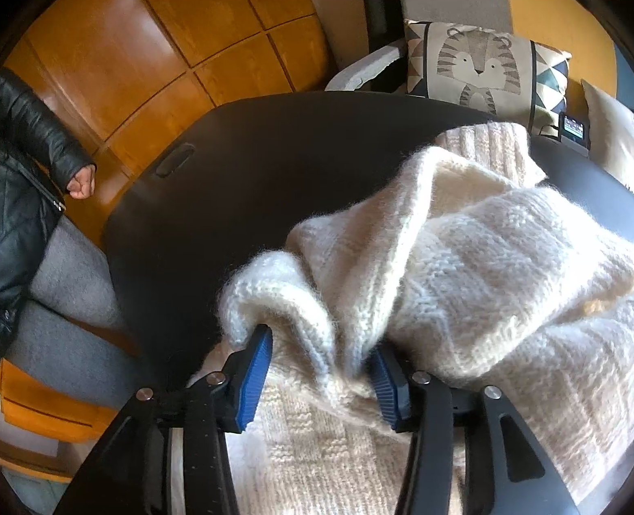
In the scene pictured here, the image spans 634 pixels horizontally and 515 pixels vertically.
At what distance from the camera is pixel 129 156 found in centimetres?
58.7

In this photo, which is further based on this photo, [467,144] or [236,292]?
[467,144]

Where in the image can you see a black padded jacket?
[19, 166]

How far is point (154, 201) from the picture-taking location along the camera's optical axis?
18.06 inches

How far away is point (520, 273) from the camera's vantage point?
0.072m

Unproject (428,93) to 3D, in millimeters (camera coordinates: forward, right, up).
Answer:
(571, 329, 493)

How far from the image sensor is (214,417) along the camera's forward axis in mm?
55

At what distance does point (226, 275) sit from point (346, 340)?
202mm

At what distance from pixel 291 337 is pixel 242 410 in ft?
0.160

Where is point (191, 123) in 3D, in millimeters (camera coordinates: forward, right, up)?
(706, -440, 476)

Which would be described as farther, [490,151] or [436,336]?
[490,151]

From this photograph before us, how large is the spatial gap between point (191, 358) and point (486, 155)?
38.0 cm

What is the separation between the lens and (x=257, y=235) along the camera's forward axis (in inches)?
11.04

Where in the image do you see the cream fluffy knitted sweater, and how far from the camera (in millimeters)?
(462, 287), 89 millimeters

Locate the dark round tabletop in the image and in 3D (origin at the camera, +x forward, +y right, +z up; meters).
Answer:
[247, 166], at (0.374, -0.112, 0.149)

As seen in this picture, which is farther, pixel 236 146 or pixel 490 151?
pixel 236 146

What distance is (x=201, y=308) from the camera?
0.254 meters

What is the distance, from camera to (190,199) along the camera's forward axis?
389mm

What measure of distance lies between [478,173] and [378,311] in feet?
0.404

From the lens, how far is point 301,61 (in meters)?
0.918

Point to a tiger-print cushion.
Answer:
(478,72)
